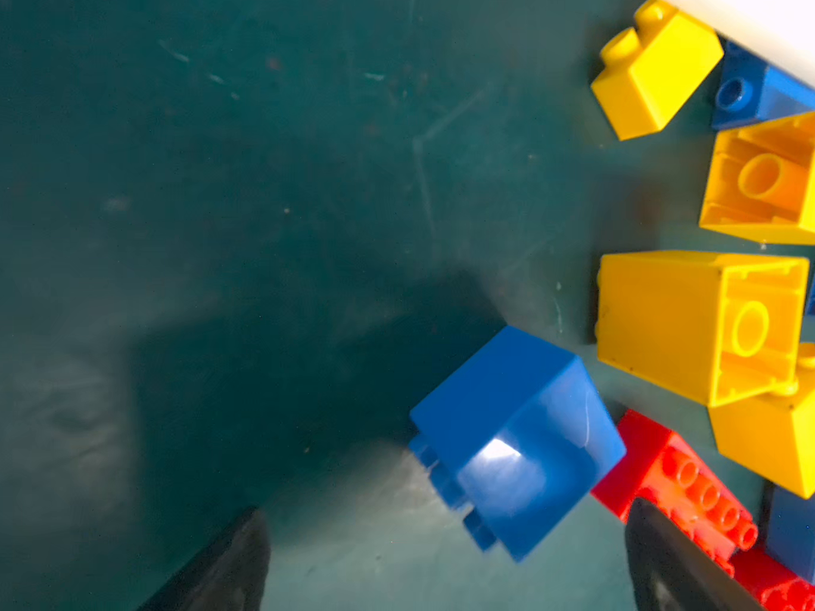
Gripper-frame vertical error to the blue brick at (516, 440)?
1.6 cm up
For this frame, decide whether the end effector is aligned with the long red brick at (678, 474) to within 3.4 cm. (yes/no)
No
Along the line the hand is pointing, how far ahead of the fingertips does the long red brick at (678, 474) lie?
~2.5 cm
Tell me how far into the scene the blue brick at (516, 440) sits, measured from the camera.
~9.1 cm
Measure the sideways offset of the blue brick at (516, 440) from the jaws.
1.7 cm right
